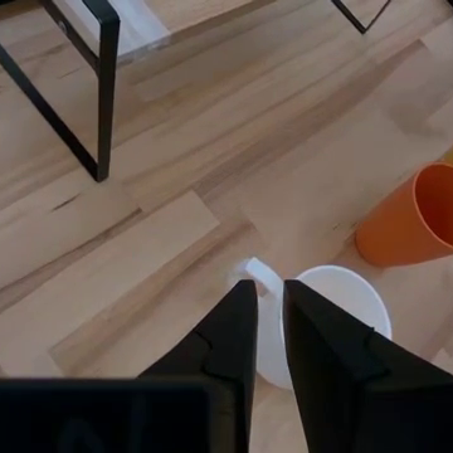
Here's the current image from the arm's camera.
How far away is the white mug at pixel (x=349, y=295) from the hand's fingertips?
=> 20.0 cm
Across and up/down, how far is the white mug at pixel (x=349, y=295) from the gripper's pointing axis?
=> right: 7.1 cm, down: 8.9 cm
